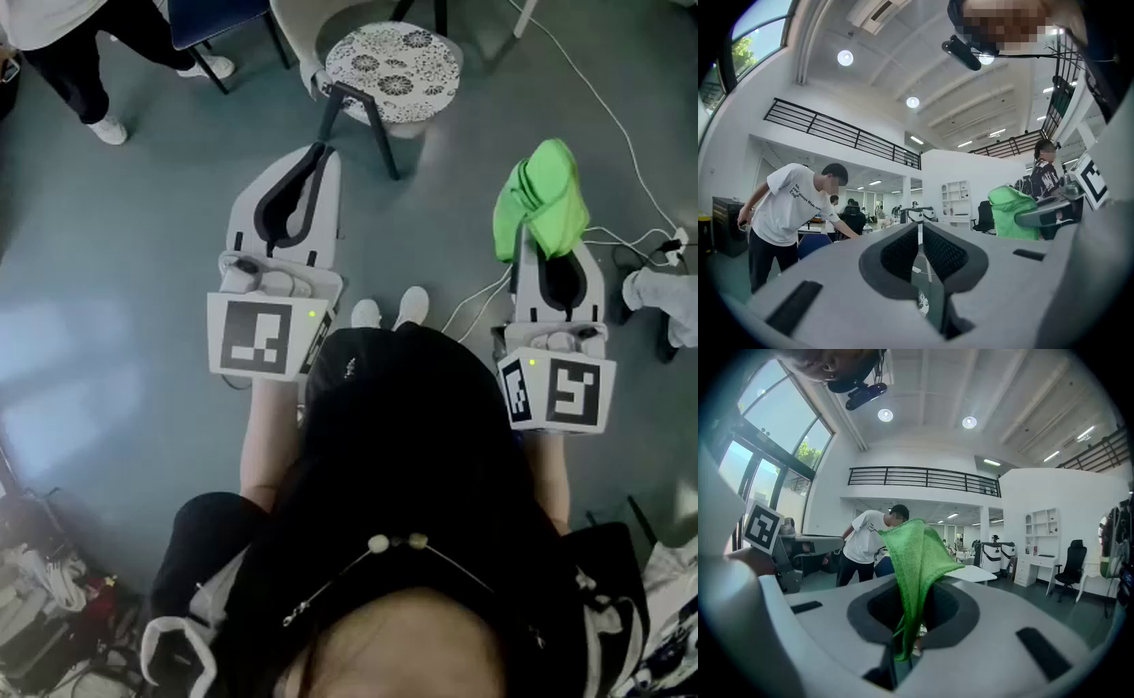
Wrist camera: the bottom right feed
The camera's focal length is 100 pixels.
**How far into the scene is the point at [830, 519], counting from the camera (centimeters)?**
288.6 cm.

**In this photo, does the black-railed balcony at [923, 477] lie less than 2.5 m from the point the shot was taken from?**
No.

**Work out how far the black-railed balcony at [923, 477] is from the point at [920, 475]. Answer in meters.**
0.188 m.

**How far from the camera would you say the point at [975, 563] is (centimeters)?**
274.3 cm.

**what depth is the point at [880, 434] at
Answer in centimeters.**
346.1 cm.

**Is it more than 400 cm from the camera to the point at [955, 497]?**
No.

